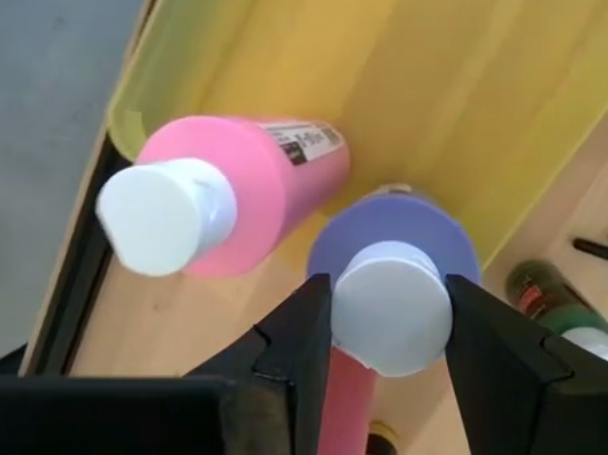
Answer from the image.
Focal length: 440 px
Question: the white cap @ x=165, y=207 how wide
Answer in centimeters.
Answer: about 3.2 centimeters

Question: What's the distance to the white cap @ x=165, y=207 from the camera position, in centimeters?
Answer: about 10.2 centimeters

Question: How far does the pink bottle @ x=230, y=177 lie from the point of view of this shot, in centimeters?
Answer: about 12.0 centimeters

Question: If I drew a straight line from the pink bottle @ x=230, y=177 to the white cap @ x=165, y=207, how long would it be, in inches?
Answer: about 0.9 inches

